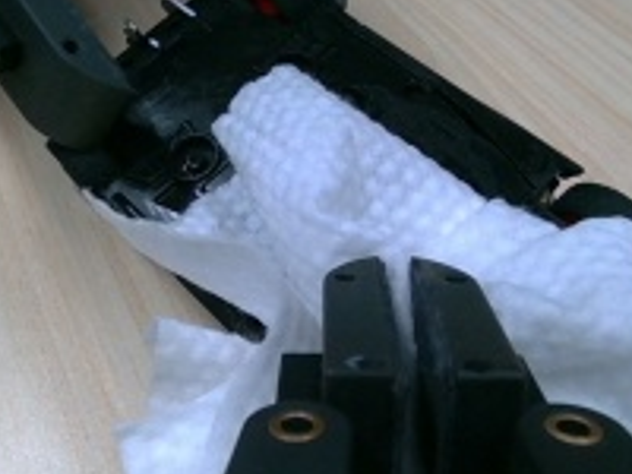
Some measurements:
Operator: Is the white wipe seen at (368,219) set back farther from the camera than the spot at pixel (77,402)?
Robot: No
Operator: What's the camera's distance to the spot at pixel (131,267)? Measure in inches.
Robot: I'd estimate 6.3 inches.
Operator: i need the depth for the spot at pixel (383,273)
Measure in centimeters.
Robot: 9.5 centimeters or so.
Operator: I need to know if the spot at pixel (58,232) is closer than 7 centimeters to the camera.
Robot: No
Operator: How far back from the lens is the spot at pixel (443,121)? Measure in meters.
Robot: Depth: 0.122 meters.
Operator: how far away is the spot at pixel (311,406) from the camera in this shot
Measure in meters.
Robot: The depth is 0.071 meters.
